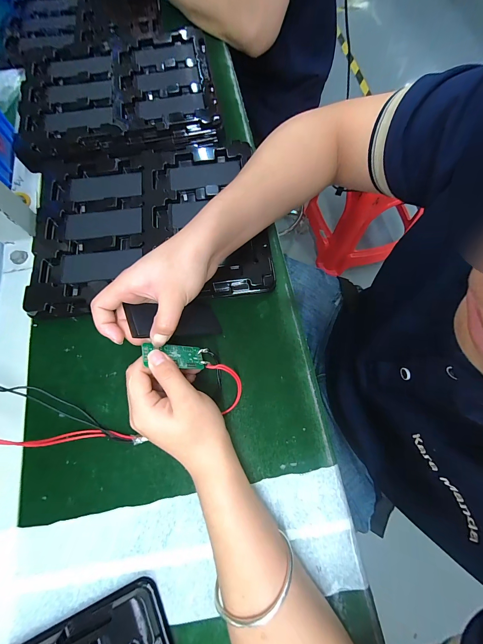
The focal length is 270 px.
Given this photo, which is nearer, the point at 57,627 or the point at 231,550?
the point at 231,550

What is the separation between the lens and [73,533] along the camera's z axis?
9.56 inches

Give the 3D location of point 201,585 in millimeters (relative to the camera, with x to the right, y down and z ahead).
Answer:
(-34, 224, 228)

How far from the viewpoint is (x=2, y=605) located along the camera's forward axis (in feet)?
0.747

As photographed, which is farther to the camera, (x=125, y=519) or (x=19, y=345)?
(x=19, y=345)

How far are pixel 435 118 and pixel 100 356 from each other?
372mm

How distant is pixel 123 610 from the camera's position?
214mm

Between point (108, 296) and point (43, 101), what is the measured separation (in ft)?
1.198

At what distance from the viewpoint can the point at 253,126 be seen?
0.663m

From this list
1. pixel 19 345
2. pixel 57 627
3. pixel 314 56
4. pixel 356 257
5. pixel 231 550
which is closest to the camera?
pixel 231 550

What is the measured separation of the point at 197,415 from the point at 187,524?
0.118 m

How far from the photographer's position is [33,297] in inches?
11.53

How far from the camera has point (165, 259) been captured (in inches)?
8.79

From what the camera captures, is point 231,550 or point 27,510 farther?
point 27,510

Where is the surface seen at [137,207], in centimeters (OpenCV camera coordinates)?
(-13.1, -14.3, 33.6)

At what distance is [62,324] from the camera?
1.001 ft

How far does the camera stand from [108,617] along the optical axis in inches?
8.32

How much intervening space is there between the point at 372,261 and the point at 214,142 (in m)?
0.876

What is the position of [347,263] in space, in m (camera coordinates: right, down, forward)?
(0.423, -0.233, 1.066)

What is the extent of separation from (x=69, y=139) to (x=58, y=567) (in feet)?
1.572

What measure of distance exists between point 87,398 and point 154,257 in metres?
0.170

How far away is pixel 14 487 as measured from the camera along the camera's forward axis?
0.844 feet

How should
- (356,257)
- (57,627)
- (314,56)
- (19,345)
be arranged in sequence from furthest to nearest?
(356,257)
(314,56)
(19,345)
(57,627)
